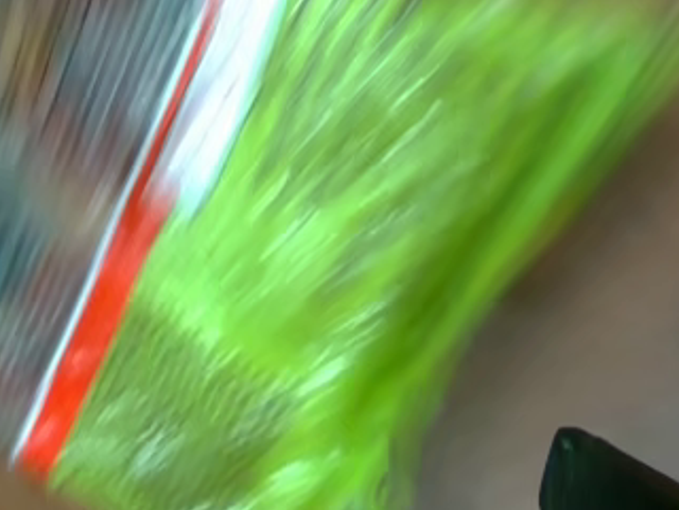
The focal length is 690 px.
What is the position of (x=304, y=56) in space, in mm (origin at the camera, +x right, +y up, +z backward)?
(-7, 37, -126)

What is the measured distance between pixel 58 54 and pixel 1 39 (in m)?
0.015

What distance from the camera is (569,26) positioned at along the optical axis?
0.116 m

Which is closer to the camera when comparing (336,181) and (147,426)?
(336,181)

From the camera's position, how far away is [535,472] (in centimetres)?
14.4

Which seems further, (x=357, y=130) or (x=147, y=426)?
(x=147, y=426)

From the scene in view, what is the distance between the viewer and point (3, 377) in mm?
166

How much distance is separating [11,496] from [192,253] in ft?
0.309

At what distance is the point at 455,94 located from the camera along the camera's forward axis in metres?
0.121

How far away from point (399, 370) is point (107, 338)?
0.219 feet

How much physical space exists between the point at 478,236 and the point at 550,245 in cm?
1.2

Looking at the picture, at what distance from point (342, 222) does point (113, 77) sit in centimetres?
5.6

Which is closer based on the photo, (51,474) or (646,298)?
(646,298)

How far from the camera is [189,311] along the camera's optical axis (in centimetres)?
14.8

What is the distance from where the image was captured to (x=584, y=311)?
0.132 m

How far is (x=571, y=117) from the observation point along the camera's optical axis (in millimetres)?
119

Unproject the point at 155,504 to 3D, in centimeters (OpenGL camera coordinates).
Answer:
(-4.5, -6.1, -16.7)

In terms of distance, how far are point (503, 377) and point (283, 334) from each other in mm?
43

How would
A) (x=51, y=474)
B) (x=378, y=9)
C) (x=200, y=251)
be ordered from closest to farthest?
(x=378, y=9)
(x=200, y=251)
(x=51, y=474)

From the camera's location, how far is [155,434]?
0.161 metres

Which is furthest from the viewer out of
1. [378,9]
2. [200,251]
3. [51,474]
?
[51,474]

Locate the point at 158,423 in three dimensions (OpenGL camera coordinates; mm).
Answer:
(-43, -40, -160)

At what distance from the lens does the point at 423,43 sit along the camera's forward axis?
0.394ft
